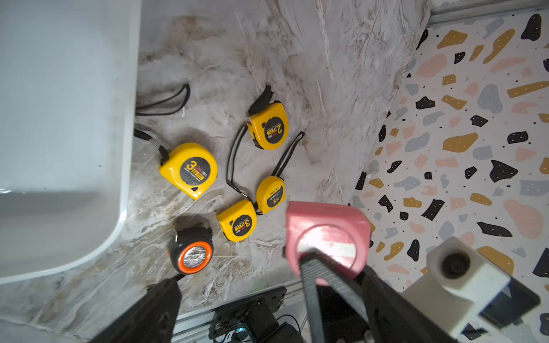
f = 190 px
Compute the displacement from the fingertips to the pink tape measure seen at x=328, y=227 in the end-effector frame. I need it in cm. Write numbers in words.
four centimetres right, zero centimetres up, four centimetres forward
